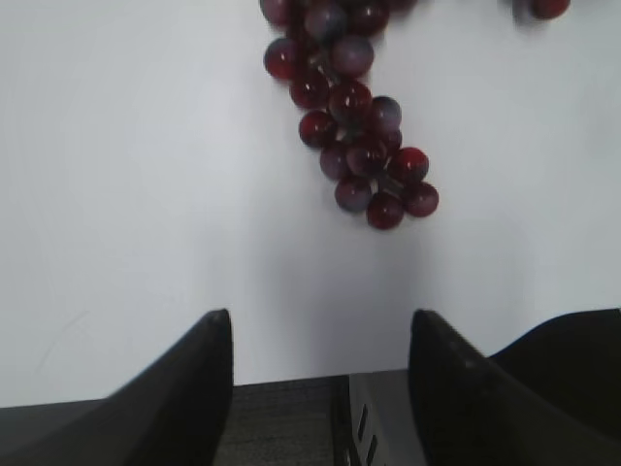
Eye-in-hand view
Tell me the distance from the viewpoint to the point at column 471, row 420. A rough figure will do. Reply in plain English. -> The z-distance from the camera to the point at column 471, row 420 is 8 centimetres.
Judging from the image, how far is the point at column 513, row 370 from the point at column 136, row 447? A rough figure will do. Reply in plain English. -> A straight line from the point at column 513, row 370 to the point at column 136, row 447 would be 25 centimetres long.
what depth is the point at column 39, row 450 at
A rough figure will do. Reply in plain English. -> The camera is separated from the point at column 39, row 450 by 6 centimetres.
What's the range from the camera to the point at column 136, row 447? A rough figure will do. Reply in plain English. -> In this image, the depth of the point at column 136, row 447 is roughly 7 centimetres.
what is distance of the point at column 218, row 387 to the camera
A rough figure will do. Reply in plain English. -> Measured from the camera, the point at column 218, row 387 is 11 centimetres away.
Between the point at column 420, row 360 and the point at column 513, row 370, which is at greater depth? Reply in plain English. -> Of the point at column 420, row 360 and the point at column 513, row 370, the camera is farther from the point at column 513, row 370.
